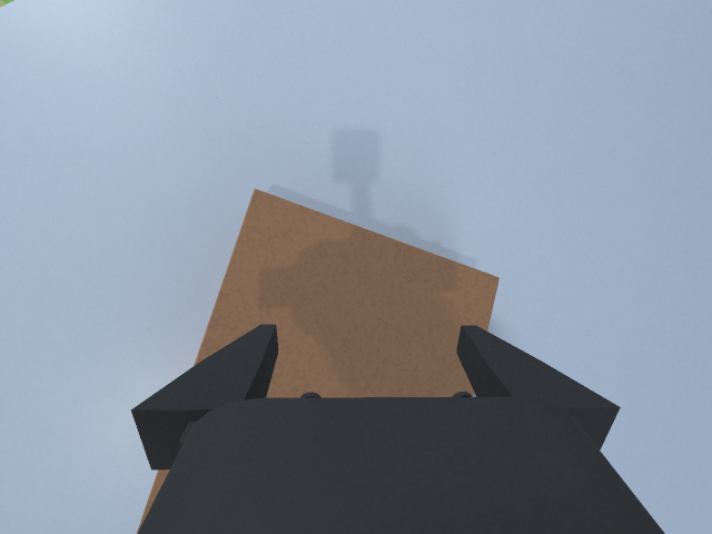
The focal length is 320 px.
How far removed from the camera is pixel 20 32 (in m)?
0.201

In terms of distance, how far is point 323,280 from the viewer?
7.93 inches

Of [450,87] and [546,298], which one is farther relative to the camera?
[546,298]

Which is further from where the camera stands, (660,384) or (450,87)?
(660,384)

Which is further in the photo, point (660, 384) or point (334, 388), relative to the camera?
point (660, 384)

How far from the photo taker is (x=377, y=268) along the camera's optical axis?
0.697 feet

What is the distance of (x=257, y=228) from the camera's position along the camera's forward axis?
192 mm

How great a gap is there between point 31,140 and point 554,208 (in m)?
0.415

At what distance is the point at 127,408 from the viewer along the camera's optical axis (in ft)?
0.682

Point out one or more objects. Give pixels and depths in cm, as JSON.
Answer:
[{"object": "box", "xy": [345, 308], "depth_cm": 20.5}]

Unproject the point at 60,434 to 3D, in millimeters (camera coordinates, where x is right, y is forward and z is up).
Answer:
(-180, 197, -102)

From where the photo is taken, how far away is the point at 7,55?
0.198 m

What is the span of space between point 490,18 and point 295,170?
0.246m

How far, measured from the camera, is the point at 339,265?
20.5cm

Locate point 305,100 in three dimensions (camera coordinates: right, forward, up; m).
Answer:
(-0.039, 0.251, 0.129)

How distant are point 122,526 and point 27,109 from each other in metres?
0.267

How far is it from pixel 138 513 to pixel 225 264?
16.8 cm

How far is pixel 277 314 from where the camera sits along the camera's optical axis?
7.58 inches
